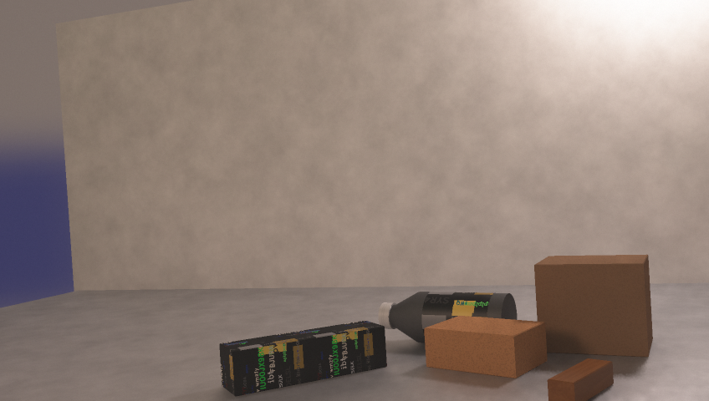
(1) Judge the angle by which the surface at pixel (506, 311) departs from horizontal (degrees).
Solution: 89°
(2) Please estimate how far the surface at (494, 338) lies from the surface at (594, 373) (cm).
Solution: 9.9 cm
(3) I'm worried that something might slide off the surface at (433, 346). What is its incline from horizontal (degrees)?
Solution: 90°
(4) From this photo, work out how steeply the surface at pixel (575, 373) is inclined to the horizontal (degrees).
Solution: 0°
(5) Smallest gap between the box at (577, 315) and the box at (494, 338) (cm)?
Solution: 2.9 cm
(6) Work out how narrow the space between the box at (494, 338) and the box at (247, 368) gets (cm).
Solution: 3.9 cm
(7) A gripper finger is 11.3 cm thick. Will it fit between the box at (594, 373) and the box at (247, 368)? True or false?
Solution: true
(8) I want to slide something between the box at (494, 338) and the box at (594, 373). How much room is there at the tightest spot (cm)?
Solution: 5.6 cm
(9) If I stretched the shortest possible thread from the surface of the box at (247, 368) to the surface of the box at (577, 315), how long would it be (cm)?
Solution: 15.6 cm
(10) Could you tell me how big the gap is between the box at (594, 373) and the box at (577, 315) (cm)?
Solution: 9.1 cm
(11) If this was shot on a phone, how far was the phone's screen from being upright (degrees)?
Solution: 1°
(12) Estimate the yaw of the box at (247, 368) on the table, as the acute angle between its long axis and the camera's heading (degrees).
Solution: 63°
